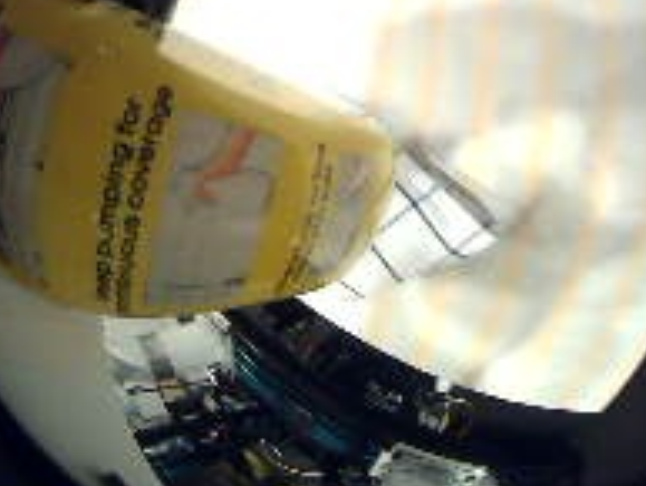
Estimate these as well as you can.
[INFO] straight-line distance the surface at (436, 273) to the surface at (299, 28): 0.45 m.
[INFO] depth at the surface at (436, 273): 0.29 m.
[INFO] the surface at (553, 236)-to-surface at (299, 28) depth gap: 0.14 m.
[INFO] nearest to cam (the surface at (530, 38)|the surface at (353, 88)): The surface at (530, 38).
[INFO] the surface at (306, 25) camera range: 0.33 m.
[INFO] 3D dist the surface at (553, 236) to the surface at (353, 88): 0.31 m.
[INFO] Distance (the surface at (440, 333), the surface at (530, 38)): 0.36 m.
